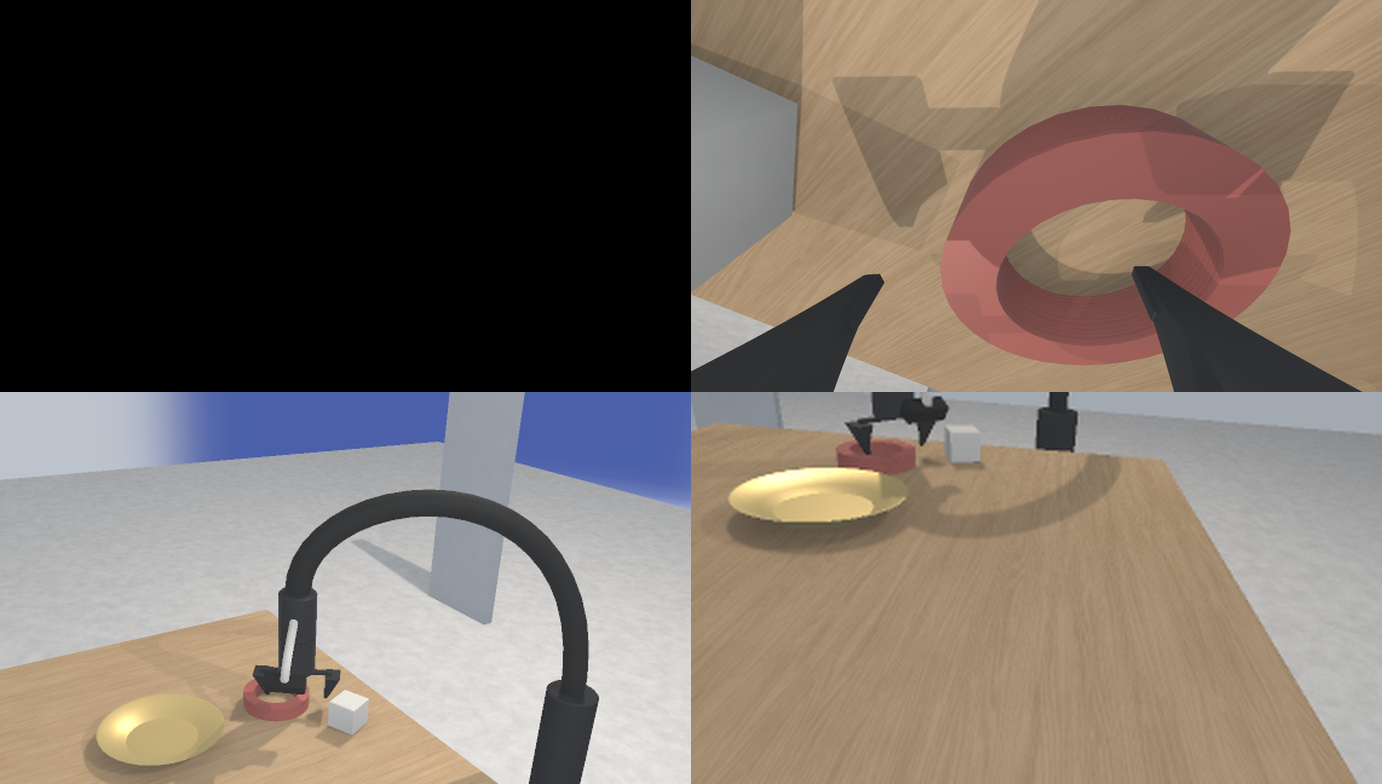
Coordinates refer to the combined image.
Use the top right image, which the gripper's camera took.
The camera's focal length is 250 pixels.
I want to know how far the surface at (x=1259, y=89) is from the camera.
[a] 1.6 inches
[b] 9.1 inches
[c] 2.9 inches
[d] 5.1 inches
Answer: [c]
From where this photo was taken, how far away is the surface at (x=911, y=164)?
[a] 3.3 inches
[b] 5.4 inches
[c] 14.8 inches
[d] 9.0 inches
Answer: [a]
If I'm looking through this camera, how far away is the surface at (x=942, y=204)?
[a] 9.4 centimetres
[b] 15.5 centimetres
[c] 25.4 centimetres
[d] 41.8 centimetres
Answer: [a]
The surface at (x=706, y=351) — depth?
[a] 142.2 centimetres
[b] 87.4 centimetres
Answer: [a]
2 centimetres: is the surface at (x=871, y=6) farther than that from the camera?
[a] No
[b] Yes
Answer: [b]
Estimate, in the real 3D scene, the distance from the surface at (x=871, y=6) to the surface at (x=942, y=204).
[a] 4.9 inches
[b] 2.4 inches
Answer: [b]
